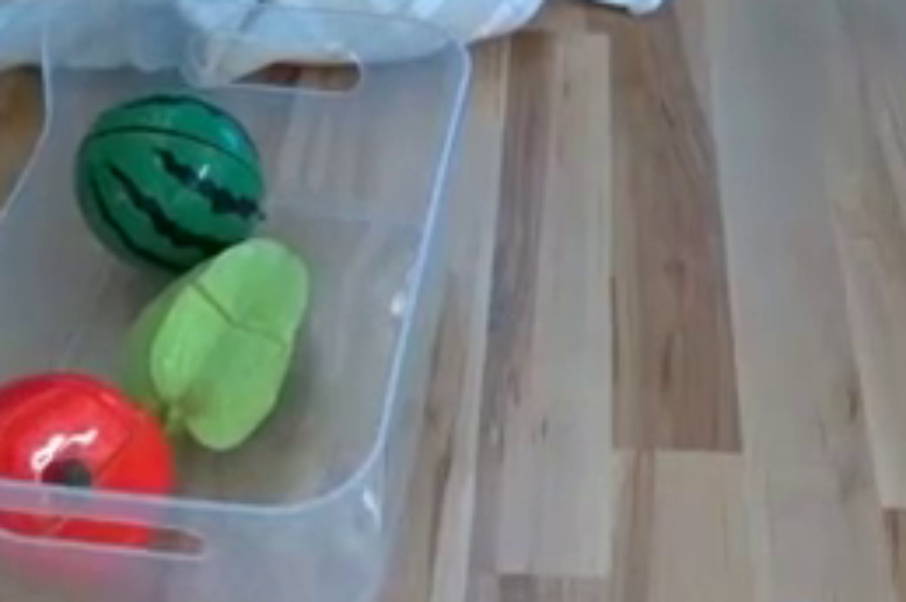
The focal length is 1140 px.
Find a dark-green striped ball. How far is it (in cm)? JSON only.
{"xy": [169, 176], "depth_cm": 36.1}
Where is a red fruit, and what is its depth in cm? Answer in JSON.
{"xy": [54, 428], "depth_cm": 30.0}
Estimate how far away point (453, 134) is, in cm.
38.1
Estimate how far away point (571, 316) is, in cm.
40.7
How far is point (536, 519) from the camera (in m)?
0.357
